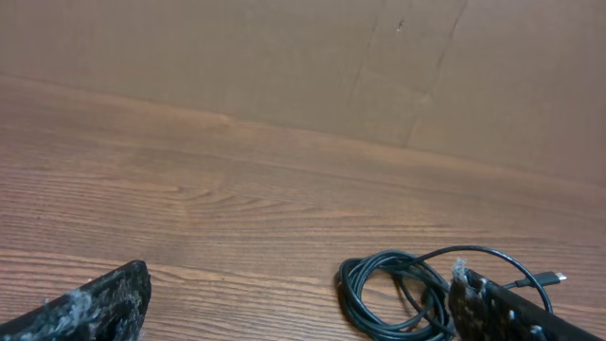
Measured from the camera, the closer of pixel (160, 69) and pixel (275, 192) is pixel (275, 192).
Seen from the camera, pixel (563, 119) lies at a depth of 26 in.
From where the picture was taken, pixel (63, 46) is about 20 in away.
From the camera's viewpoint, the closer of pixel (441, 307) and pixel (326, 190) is pixel (441, 307).
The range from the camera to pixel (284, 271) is 12 in.
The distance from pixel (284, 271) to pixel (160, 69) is 17 in.
